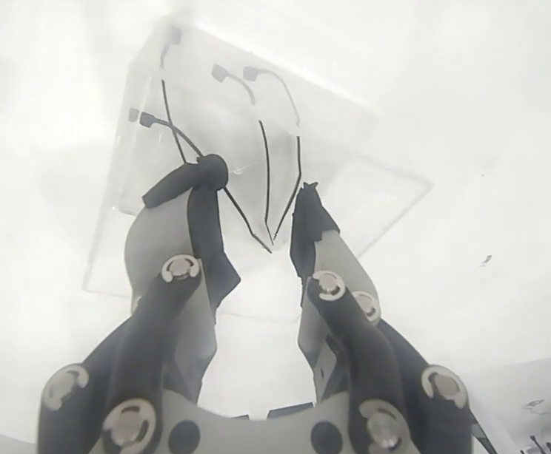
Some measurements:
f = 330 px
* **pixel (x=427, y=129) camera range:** 0.14 metres
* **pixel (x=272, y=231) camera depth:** 0.18 metres
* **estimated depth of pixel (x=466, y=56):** 0.12 metres
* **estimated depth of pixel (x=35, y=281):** 0.18 metres
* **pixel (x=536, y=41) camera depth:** 0.12 metres
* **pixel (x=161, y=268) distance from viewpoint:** 0.09 metres
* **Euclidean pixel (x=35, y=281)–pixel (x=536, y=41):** 0.26 metres
